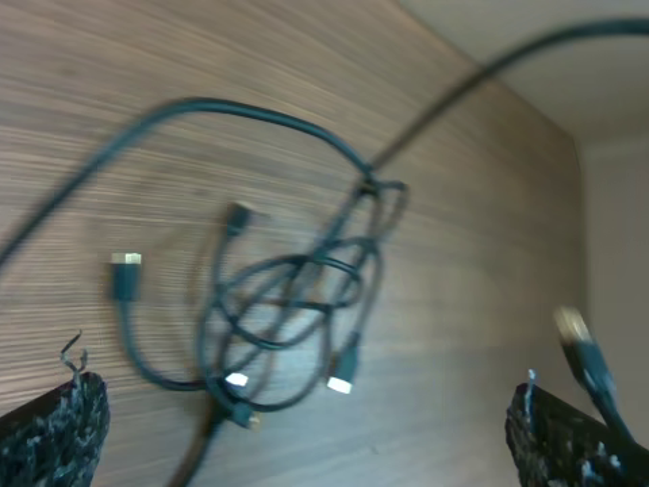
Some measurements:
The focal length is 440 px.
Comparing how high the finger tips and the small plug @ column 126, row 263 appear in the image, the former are lower.
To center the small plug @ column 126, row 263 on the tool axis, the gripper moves 11.5 centimetres to the left and 5.6 centimetres down.
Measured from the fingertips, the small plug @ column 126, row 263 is 20.9 centimetres away.
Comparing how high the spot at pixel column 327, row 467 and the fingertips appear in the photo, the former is lower.
